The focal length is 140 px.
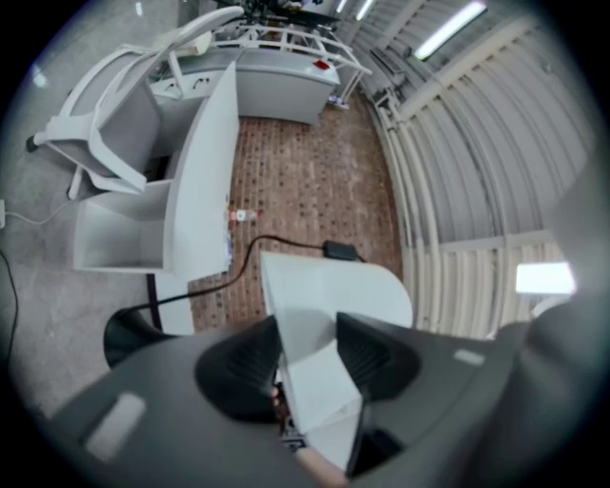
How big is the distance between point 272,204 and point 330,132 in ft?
3.760

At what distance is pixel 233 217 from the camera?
804 mm

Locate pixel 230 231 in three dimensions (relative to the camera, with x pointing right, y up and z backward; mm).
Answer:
(-586, 95, -1027)

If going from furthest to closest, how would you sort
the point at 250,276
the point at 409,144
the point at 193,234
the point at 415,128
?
1. the point at 415,128
2. the point at 409,144
3. the point at 250,276
4. the point at 193,234

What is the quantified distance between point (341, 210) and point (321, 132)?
94.8cm

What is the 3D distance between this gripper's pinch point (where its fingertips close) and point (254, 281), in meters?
1.049

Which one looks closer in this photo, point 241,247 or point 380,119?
point 241,247

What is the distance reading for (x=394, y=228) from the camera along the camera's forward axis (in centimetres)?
151.7

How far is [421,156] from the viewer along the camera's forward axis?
1326 mm

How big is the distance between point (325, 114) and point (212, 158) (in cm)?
163.3

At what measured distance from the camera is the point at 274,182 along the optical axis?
1.164 m

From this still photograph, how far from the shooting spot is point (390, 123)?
1.384 m

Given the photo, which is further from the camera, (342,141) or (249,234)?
(342,141)

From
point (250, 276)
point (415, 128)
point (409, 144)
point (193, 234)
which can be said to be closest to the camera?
point (193, 234)

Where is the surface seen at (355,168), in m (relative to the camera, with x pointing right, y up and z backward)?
(0.552, 0.837, -1.441)

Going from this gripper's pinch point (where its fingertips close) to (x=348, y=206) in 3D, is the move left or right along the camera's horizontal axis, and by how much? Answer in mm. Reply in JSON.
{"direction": "right", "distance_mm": 405}

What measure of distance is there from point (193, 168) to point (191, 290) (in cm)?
93.5

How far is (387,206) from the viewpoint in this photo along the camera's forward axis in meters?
1.519

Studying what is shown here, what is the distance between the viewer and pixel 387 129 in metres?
1.420

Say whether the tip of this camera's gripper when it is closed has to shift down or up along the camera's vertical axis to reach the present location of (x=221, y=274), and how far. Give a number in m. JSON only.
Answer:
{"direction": "down", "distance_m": 0.186}

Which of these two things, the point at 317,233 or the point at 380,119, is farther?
the point at 380,119

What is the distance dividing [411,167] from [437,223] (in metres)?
0.710

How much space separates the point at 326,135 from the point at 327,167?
1.455 ft

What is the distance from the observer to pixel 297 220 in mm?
1193

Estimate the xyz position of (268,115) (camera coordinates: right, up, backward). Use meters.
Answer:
(-0.371, 1.253, -1.106)

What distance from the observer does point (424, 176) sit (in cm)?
114.3

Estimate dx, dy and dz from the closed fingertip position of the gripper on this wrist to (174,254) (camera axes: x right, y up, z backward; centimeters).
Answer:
(-36.6, 2.4, -20.0)
